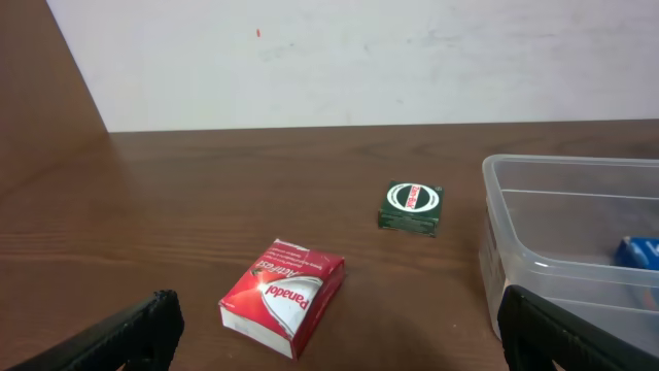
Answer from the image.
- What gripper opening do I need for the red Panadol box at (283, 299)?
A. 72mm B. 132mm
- A. 72mm
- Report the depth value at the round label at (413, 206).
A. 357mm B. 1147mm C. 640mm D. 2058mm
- A. 357mm
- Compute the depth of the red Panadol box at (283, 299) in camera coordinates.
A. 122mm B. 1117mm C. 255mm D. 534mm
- C. 255mm
